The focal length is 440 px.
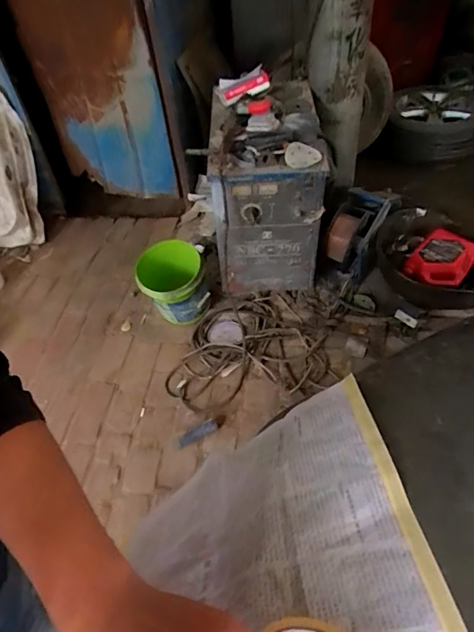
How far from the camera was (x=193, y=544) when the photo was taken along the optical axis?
444 mm

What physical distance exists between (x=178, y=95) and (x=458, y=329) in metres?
1.955

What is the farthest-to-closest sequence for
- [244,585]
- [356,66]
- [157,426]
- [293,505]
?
[356,66], [157,426], [293,505], [244,585]

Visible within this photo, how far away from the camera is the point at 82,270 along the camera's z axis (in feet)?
6.983

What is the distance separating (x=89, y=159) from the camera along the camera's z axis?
7.538 ft

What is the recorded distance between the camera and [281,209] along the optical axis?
1.478 m

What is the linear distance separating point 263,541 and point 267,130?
1.238 metres

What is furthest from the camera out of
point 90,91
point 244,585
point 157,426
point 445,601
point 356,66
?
point 90,91

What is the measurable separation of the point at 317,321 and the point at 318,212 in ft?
1.510

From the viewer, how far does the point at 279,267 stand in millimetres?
1666

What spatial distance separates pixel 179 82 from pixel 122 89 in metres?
0.266

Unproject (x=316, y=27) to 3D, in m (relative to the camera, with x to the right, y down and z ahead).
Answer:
(0.313, -1.138, 1.744)

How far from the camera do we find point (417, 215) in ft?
5.791

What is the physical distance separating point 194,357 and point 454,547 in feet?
4.570

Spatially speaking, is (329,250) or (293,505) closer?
(293,505)

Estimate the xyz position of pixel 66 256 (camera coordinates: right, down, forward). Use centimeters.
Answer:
(-84.9, -29.4, 220.1)

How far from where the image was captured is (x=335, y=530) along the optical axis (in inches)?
13.89

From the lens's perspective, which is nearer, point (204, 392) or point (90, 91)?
point (204, 392)

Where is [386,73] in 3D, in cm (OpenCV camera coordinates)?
(72.0, -116.9, 213.6)

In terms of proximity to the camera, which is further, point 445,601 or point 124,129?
point 124,129

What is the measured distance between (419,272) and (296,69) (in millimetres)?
1038

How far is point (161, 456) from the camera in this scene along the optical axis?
4.680 ft

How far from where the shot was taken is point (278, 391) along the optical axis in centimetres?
158.2
